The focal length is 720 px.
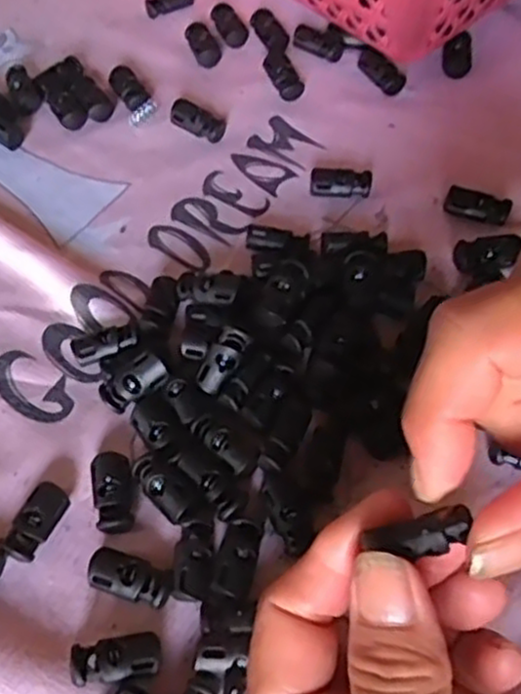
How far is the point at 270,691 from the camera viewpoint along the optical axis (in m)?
0.181

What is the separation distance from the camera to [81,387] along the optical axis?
0.926 feet

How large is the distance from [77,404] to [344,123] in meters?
0.195

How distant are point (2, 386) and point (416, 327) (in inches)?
6.52

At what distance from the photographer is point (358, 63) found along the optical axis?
1.285 ft

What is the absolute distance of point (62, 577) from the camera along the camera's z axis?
23.9cm

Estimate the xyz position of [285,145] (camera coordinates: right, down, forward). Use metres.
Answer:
(0.011, -0.097, 0.362)

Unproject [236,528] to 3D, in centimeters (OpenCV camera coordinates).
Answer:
(-0.9, 6.2, 24.2)

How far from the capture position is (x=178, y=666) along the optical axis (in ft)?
0.736

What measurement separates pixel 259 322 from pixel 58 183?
0.433ft

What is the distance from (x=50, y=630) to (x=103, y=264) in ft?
0.514

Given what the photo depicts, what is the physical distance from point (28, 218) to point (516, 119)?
0.236 metres

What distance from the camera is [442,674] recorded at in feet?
0.540

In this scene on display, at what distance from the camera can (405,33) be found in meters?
0.354

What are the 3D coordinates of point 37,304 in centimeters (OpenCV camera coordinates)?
(-9.5, -1.7, 30.2)

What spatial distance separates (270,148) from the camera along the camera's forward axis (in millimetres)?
361

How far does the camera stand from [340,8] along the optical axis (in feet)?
1.230

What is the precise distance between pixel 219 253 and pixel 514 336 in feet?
0.593
